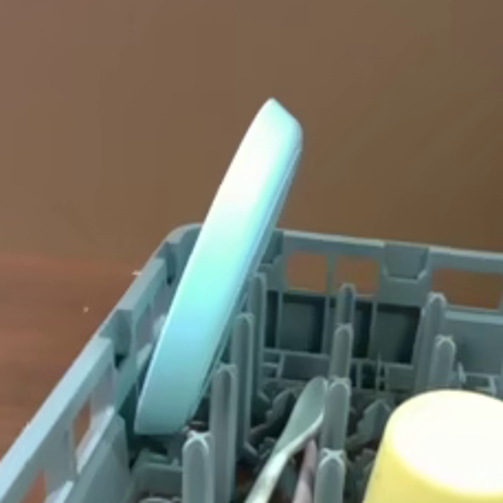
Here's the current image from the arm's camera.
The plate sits 28.5 cm from the camera.
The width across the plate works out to 2.4 cm.
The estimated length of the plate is 15.1 cm.
